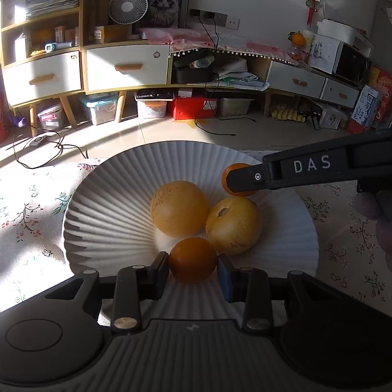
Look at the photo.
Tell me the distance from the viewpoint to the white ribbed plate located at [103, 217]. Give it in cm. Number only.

17.2

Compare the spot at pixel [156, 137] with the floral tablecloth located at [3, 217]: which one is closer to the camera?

floral tablecloth located at [3, 217]

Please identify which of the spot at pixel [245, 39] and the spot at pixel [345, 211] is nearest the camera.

spot at pixel [345, 211]

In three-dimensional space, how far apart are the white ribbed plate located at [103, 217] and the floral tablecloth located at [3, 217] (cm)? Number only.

12.7

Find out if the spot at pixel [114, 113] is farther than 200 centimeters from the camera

No

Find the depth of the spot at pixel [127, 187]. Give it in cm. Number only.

20.4

